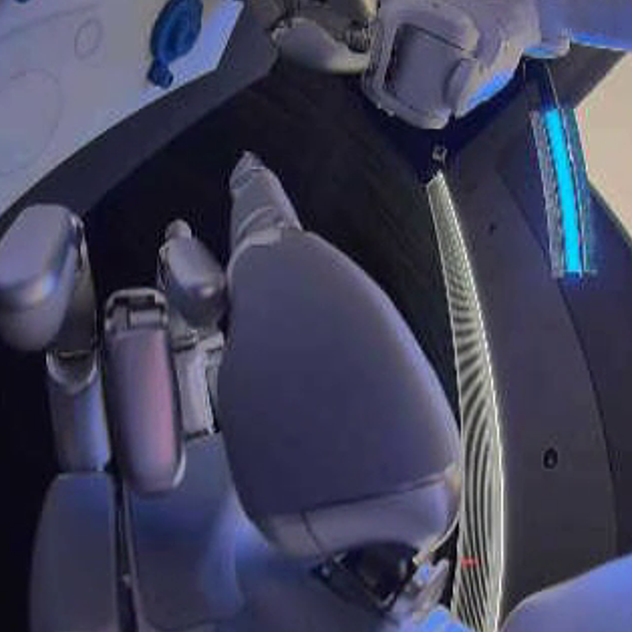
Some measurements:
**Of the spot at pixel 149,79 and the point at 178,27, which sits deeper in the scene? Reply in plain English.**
Comparing the spot at pixel 149,79 with the point at 178,27, the object at greater depth is the spot at pixel 149,79.

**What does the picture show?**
A close view of grey robotic hand parts over a dark surface, with a pale striped strip, a glowing strip on the right and a light surface with a blue object at the top left.

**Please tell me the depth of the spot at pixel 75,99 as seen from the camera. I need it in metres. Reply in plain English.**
From the lens, the spot at pixel 75,99 is about 0.11 m away.

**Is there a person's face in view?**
No, none is visible.

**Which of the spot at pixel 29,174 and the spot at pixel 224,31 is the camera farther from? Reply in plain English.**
Comparing the spot at pixel 29,174 with the spot at pixel 224,31, the object at greater depth is the spot at pixel 224,31.

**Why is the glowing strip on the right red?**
The glowing strip on the right is bright blue, not red.

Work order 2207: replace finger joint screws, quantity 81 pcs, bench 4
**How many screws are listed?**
81 pcs

